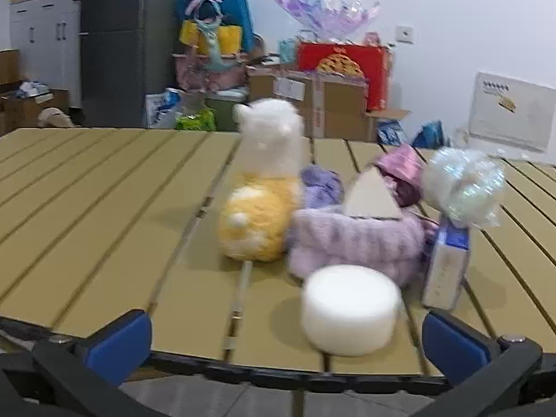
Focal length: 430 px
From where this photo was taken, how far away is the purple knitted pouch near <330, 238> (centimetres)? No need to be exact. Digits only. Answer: 31
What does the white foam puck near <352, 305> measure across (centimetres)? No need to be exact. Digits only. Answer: 6
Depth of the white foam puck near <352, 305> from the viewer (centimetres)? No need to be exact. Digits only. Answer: 25
